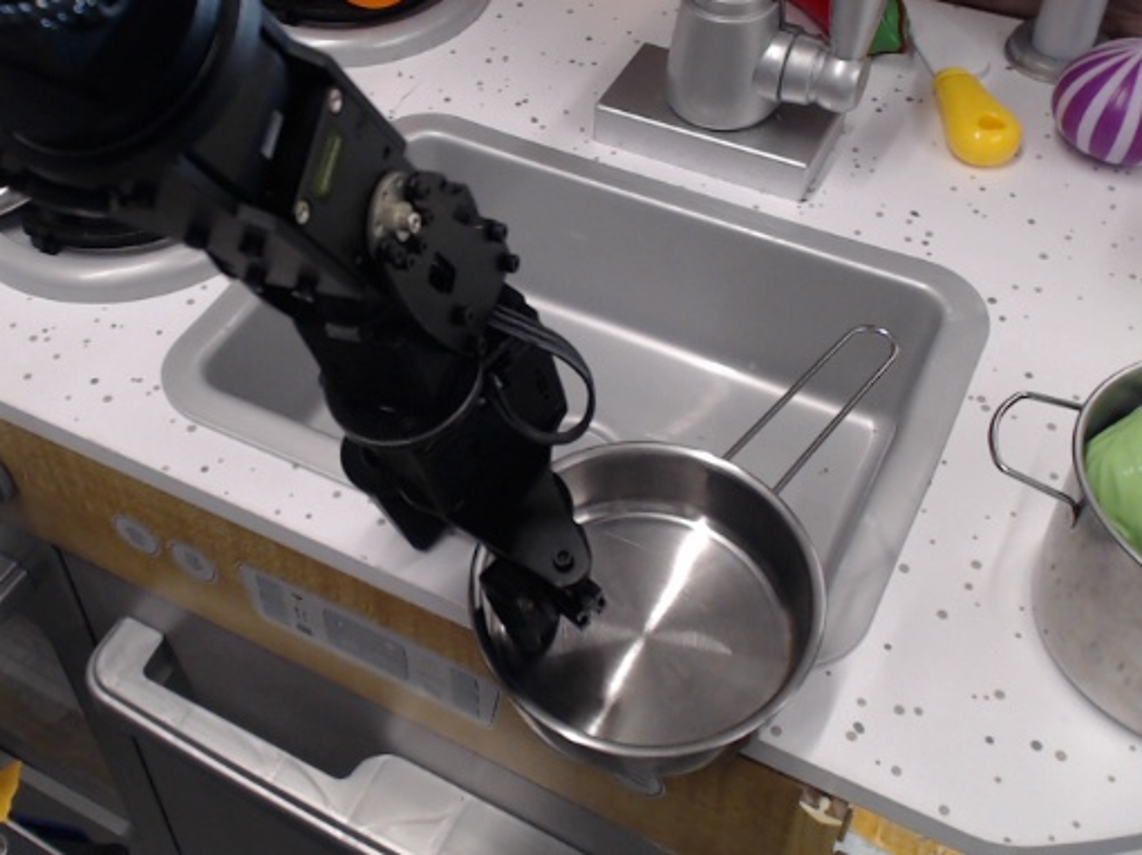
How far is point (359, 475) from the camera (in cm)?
39.7
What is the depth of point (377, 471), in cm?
39.1
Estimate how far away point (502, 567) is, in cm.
36.4
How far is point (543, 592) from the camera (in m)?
0.36
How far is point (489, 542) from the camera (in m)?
0.35
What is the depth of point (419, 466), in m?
0.34
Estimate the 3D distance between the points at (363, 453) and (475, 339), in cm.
9.0
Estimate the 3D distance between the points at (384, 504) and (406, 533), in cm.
2.1
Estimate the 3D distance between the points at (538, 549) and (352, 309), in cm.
8.6
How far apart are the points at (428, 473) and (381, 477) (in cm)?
5.8
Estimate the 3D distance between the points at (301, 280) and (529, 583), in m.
0.12
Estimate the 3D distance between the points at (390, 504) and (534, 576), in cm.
6.5
